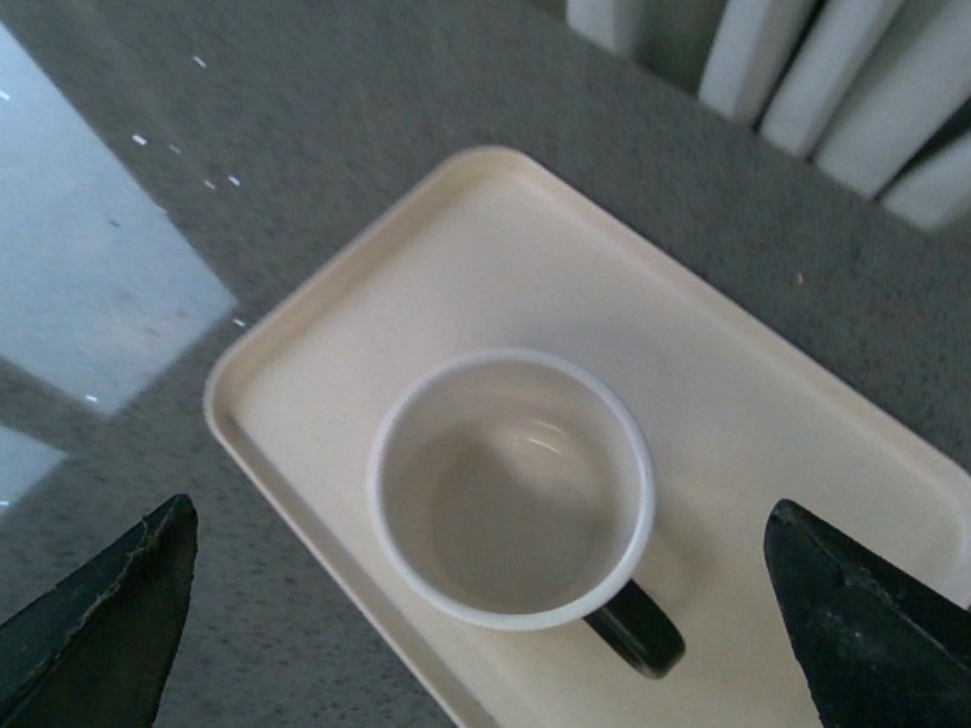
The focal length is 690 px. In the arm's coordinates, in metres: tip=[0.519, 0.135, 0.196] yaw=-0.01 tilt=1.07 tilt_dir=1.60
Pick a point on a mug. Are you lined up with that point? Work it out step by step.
Mug: pixel (512, 481)
Where the gripper would land if it went straight down: (476, 694)
Offset right in the picture ≈ 0.021 m
Offset up in the picture ≈ 0.097 m
Picture right, in the arm's axes = (cos(yaw), sin(yaw)) = (cos(-0.01), sin(-0.01)) = (1.000, -0.010)
Picture up, in the arm's axes = (-sin(yaw), cos(yaw)) = (0.010, 1.000)
Move = offset right · picture right + offset up · picture up = 0.021 · (1.000, -0.010) + 0.097 · (0.010, 1.000) = (0.022, 0.097) m
Target = tip + move = (0.519, 0.135) + (0.022, 0.097) = (0.541, 0.232) m
Distance to move = √(0.022² + 0.097²) = 0.099 m
Lined up (within 0.02 m)? 0.099 ≥ 0.02, so no
